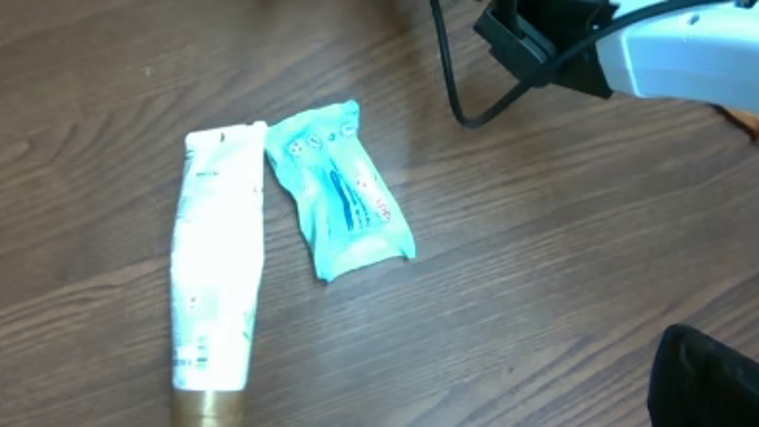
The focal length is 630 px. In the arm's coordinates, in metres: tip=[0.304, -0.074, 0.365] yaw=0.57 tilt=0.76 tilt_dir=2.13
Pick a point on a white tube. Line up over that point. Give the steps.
White tube: pixel (218, 231)
Where the gripper would land: (301, 342)
Gap right in the picture ~ -0.061 m
Gap up in the picture ~ 0.075 m
Picture right, in the arm's axes = (cos(yaw), sin(yaw)) = (cos(0.57), sin(0.57)) = (0.842, 0.540)
Picture up, in the arm's axes = (-sin(yaw), cos(yaw)) = (-0.540, 0.842)
Move = gap right * picture right + gap up * picture up = -0.061 * (0.842, 0.540) + 0.075 * (-0.540, 0.842) = (-0.092, 0.030) m
Goal = tip + move = (0.304, -0.074) + (-0.092, 0.030) = (0.212, -0.044) m
Distance to move = sqrt((-0.092)**2 + 0.030**2) = 0.097 m
Already lined up (within 0.02 m)? 0.097 >= 0.02, so no
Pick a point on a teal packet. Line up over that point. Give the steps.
Teal packet: pixel (354, 226)
Where the gripper would land: (301, 342)
Gap right in the picture ~ 0.037 m
Gap up in the picture ~ 0.081 m
Picture right, in the arm's axes = (cos(yaw), sin(yaw)) = (cos(0.57), sin(0.57)) = (0.842, 0.540)
Picture up, in the arm's axes = (-sin(yaw), cos(yaw)) = (-0.540, 0.842)
Move = gap right * picture right + gap up * picture up = 0.037 * (0.842, 0.540) + 0.081 * (-0.540, 0.842) = (-0.013, 0.088) m
Goal = tip + move = (0.304, -0.074) + (-0.013, 0.088) = (0.291, 0.014) m
Distance to move = sqrt((-0.013)**2 + 0.088**2) = 0.089 m
Already lined up (within 0.02 m)? 0.089 >= 0.02, so no
